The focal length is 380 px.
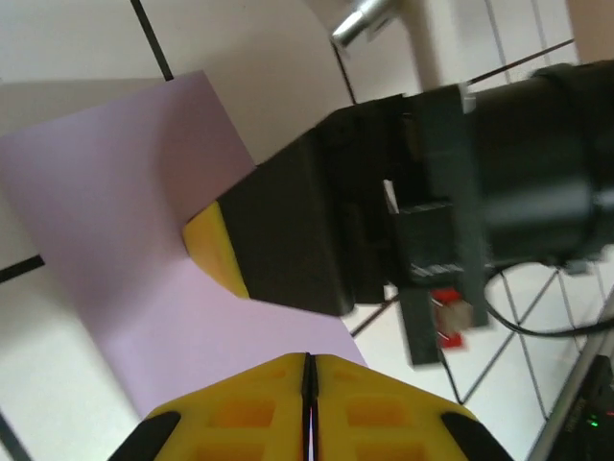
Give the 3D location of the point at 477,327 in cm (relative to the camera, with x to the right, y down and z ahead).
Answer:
(4.3, 2.4, 9.4)

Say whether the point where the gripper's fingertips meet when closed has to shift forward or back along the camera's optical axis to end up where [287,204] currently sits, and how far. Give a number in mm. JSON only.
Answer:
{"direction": "forward", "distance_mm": 21}

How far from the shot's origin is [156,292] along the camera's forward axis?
0.146m

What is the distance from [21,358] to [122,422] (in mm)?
41

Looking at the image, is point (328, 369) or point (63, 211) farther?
point (63, 211)

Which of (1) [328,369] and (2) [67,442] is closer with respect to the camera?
(1) [328,369]

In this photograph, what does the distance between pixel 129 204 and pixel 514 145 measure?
5.09 inches

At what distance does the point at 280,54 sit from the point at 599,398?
1.459ft

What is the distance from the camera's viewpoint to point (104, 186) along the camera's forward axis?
0.137m

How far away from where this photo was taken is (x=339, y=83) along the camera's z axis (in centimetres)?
21.0

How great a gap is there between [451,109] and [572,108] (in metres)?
0.046

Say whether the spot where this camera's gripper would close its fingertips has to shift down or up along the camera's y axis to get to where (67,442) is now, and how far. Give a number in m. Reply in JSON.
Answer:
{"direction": "down", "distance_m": 0.036}

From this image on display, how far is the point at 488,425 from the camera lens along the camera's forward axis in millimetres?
280

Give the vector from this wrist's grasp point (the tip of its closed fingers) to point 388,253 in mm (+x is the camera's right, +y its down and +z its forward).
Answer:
(24, -28, 23)

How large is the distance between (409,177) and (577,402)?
0.390 meters

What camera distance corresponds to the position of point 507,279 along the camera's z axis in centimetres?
31.1

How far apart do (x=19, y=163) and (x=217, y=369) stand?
104mm

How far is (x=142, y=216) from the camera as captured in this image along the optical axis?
145 mm

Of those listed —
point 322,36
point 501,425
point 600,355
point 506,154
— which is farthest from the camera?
point 600,355

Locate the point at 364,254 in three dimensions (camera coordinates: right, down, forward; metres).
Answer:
(0.018, 0.007, 0.119)

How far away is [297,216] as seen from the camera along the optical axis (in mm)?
115

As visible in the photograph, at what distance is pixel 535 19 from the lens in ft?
1.247

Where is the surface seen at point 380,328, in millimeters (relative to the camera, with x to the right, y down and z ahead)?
(43, 55, 218)

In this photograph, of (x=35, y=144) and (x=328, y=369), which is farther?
(x=35, y=144)

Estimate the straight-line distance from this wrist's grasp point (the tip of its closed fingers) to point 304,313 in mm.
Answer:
93

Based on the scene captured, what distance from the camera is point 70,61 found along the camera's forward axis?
0.133m

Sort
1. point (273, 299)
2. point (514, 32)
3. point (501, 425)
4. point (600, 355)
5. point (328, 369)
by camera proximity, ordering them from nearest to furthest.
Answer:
point (328, 369) < point (273, 299) < point (501, 425) < point (514, 32) < point (600, 355)
